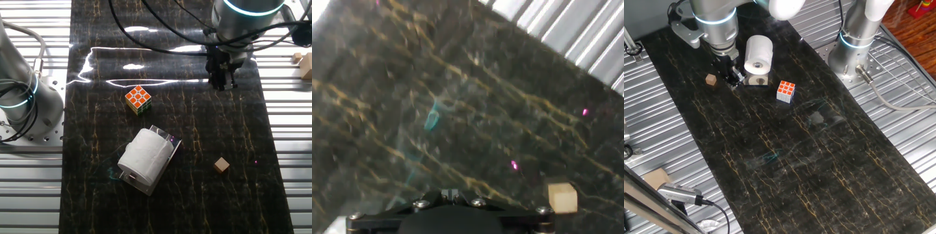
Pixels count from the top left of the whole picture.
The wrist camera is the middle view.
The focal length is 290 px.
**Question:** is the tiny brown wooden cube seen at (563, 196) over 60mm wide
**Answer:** no

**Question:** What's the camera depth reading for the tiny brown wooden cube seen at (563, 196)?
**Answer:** ~386mm

